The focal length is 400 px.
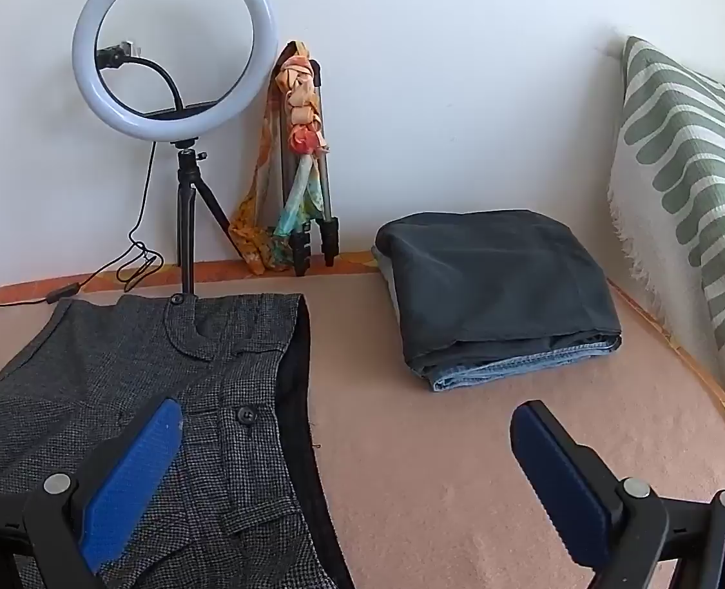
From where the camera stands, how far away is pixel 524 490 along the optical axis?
0.266m

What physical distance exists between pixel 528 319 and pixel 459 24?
440mm

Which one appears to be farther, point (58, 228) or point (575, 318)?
point (58, 228)

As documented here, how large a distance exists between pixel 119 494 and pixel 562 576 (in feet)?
0.898

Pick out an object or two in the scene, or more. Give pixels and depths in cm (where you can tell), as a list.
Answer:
- bed [469, 492]: 26.9 cm
- pants [201, 466]: 26.1 cm
- ring light [173, 42]

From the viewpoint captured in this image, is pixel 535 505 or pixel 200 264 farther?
pixel 200 264

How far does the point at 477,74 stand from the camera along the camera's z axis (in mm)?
524

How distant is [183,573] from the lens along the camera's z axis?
0.186 m

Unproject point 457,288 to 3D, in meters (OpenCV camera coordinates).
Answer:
(0.092, -0.006, 0.379)

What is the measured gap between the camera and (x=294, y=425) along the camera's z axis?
0.313 meters

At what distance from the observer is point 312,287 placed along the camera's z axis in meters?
0.560

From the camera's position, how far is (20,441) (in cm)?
23.3

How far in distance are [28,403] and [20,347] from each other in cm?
24.1

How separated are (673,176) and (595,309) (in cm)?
31.8

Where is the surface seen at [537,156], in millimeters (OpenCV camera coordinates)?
(300, -232, 605)

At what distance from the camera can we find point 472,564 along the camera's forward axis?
21.4cm

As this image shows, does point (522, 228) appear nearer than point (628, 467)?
No

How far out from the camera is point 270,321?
0.437 meters
